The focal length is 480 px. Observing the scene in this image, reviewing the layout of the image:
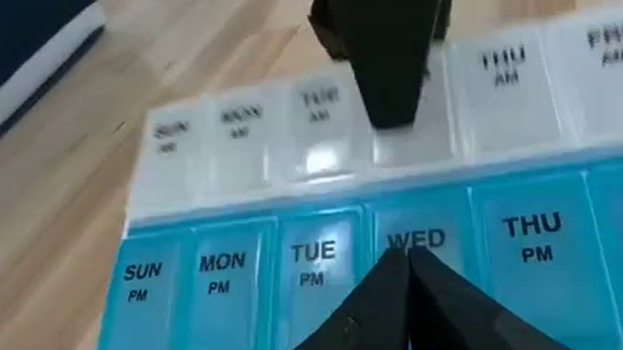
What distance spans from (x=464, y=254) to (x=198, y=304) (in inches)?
2.74

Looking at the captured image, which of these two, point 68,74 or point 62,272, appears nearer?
point 62,272

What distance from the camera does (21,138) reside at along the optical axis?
11.92 inches

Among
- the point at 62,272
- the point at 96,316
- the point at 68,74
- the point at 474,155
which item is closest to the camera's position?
the point at 474,155

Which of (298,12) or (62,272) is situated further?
(298,12)

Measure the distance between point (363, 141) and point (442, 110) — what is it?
0.89 inches

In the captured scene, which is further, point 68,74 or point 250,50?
point 68,74

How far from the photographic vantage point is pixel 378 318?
0.233 feet

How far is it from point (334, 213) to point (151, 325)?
57 millimetres

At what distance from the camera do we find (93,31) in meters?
0.409

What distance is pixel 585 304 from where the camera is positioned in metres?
0.095

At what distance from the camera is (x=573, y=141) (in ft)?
0.360

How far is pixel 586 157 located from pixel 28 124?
316mm

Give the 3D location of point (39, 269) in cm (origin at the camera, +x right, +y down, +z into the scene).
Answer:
(-10.5, 3.7, 19.8)

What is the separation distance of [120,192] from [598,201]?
0.185 metres

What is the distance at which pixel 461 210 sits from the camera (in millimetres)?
114

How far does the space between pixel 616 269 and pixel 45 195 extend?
23.9cm

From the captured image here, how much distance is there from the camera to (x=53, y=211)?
225 mm

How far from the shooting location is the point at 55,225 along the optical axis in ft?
0.714

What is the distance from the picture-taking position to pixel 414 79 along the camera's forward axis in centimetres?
10.8

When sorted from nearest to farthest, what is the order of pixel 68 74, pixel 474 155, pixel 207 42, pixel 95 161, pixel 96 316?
pixel 474 155 → pixel 96 316 → pixel 95 161 → pixel 207 42 → pixel 68 74

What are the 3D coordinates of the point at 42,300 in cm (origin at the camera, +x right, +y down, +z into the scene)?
(-9.7, 4.6, 18.4)

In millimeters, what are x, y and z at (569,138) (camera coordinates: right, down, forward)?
(63, -9, 110)
